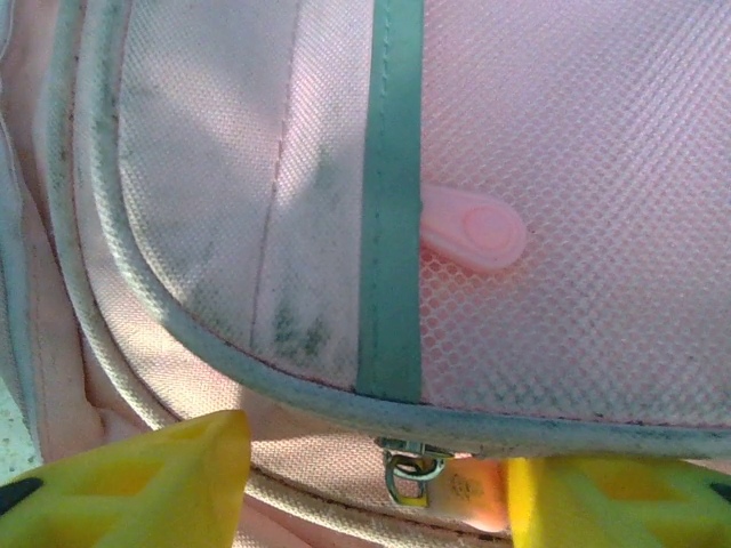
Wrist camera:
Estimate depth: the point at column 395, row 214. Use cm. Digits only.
7.7
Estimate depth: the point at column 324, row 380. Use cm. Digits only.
7.6
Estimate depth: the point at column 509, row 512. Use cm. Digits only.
8.9
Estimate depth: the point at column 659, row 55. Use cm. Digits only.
8.3
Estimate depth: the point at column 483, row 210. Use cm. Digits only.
7.7
